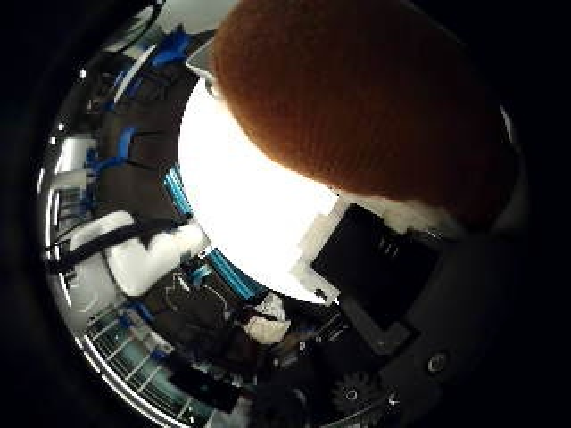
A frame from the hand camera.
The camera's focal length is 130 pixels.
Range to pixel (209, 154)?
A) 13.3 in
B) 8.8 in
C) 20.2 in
A) 13.3 in
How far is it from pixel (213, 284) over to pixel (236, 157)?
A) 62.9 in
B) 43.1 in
A) 62.9 in
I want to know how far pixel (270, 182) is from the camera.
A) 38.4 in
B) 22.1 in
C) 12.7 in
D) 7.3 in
C) 12.7 in
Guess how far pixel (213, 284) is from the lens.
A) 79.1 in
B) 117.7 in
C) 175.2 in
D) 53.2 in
D) 53.2 in
